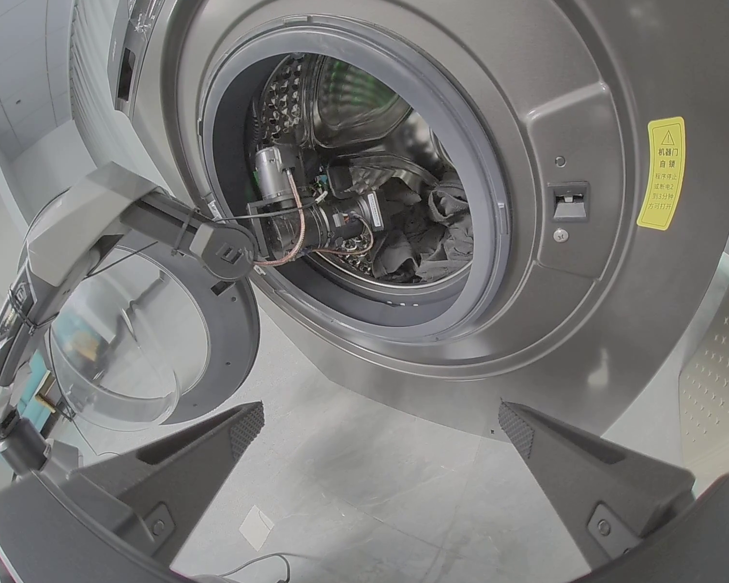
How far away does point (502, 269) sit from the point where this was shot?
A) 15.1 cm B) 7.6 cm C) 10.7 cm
A

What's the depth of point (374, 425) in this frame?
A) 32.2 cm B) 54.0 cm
B

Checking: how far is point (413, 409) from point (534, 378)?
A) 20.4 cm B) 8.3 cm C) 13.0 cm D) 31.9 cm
D

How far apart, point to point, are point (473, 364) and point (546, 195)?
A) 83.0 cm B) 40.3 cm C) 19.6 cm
C

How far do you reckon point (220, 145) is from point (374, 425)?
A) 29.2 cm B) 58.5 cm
B

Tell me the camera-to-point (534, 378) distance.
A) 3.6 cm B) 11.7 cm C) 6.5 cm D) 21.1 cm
D

